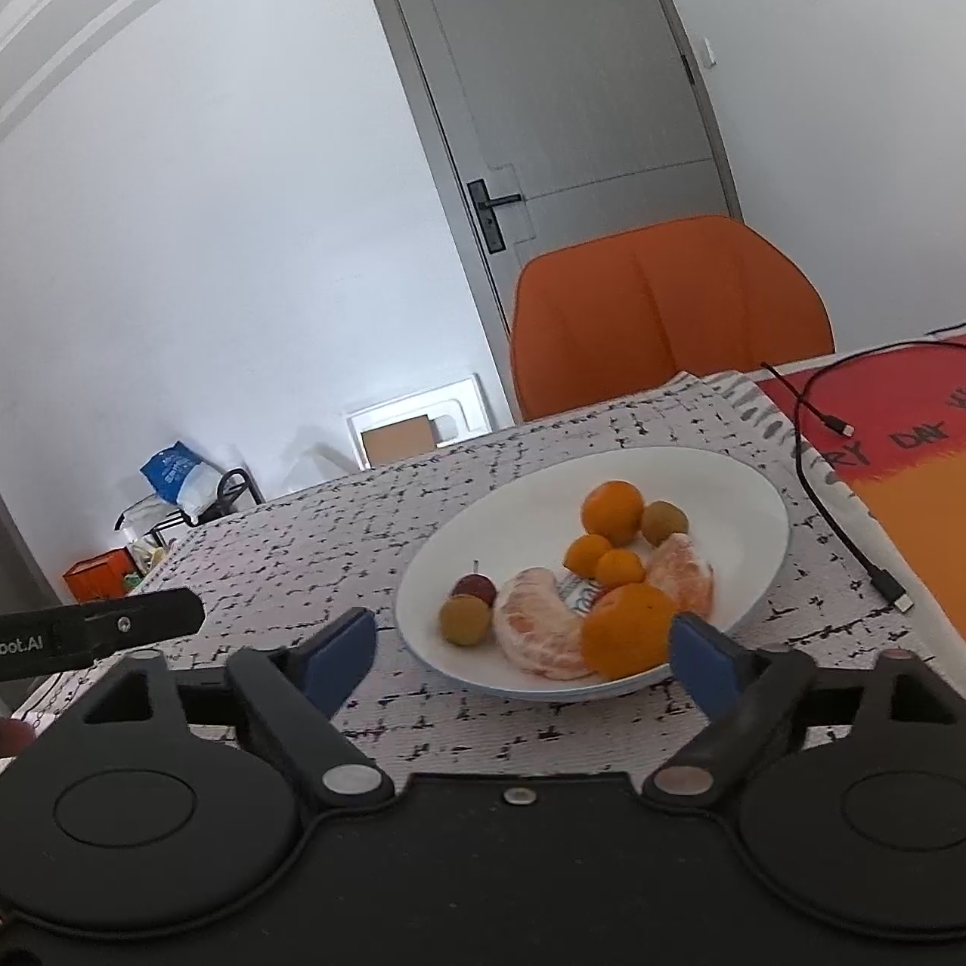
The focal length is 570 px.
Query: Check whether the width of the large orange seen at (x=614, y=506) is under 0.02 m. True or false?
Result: False.
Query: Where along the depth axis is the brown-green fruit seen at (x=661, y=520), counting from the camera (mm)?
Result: That's 302 mm.
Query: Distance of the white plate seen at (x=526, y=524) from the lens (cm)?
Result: Around 35.3 cm.
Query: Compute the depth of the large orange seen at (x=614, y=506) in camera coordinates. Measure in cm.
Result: 31.7 cm.
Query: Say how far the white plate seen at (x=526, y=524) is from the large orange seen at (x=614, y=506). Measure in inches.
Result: I'd say 2.5 in.
